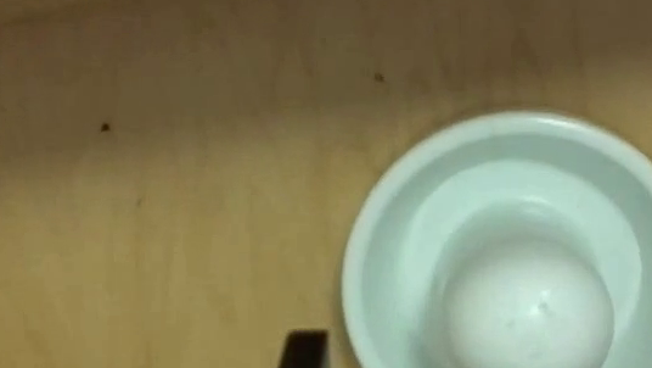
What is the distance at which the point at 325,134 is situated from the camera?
26.5 cm

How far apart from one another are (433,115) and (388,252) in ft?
0.138

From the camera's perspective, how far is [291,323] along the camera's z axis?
0.905 feet

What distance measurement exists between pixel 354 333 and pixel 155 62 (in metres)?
0.098

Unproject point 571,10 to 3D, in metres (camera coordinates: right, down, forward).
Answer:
(0.069, -0.048, 0.250)

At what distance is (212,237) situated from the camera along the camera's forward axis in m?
0.275

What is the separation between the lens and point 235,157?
270 millimetres

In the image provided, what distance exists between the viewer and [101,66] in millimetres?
272

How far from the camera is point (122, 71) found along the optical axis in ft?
0.891

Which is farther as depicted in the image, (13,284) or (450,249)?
(13,284)

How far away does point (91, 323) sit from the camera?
0.285m

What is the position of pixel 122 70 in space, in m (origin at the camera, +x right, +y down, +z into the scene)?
(-0.059, -0.033, 0.271)

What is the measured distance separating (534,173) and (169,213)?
0.361ft

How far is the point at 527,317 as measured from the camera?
204 millimetres

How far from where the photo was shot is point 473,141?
0.249m

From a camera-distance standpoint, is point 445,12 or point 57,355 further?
point 57,355

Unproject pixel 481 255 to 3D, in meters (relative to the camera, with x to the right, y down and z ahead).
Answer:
(0.039, 0.018, 0.223)

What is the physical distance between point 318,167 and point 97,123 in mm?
67

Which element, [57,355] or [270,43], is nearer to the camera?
[270,43]

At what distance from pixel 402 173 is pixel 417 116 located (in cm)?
1.8

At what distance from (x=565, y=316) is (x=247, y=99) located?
115mm
